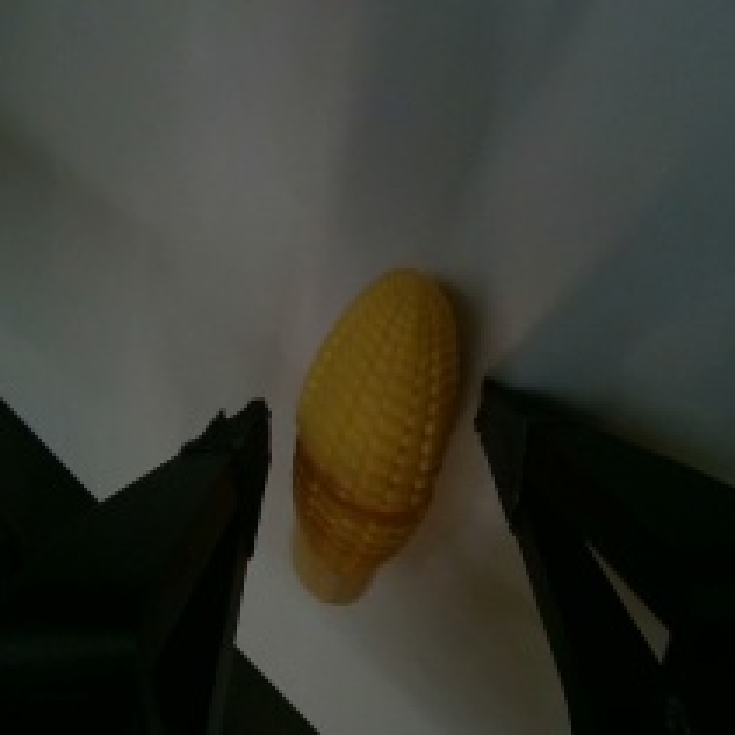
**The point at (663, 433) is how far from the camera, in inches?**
It's about 4.3in away.

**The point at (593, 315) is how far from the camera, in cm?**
10.7cm.

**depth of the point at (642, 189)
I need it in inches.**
It's roughly 3.8in from the lens.

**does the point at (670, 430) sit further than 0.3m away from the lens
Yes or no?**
no

